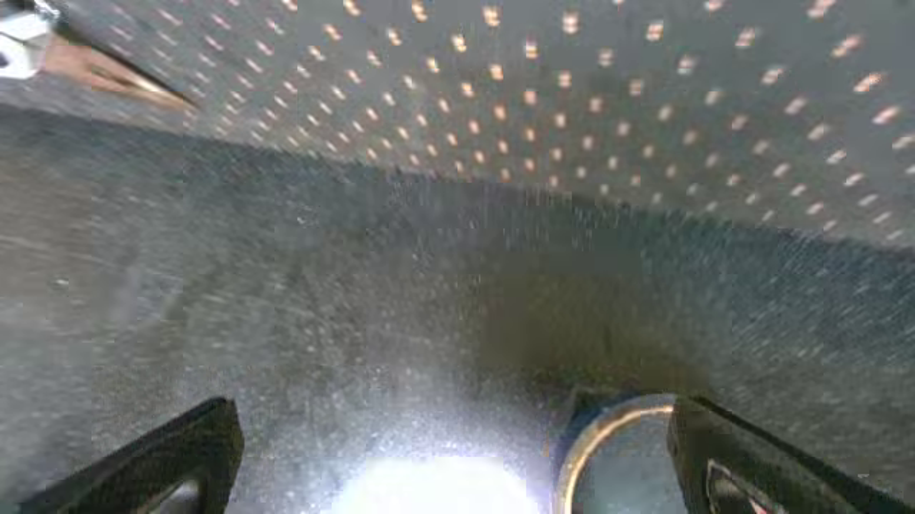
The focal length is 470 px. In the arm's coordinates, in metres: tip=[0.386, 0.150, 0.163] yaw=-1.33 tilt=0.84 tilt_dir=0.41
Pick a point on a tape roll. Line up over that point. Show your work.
Tape roll: pixel (618, 434)
Spot straight below the gripper: (510, 414)
Error right in the picture ≈ 0.051 m
Error up in the picture ≈ -0.009 m
Picture right, in the arm's axes = (cos(yaw), sin(yaw)) = (cos(-1.33), sin(-1.33)) = (0.238, -0.971)
Picture up, in the arm's axes = (-sin(yaw), cos(yaw)) = (0.971, 0.238)
Move = error right × picture right + error up × picture up = 0.051 × (0.238, -0.971) + (-0.009) × (0.971, 0.238) = (0.003, -0.052) m
Target = tip + move = (0.386, 0.150) + (0.003, -0.052) = (0.389, 0.098) m
Distance to move = √(0.003² + (-0.052)²) = 0.052 m
Lined up before the move (within 0.02 m)? 0.052 ≥ 0.02, so no
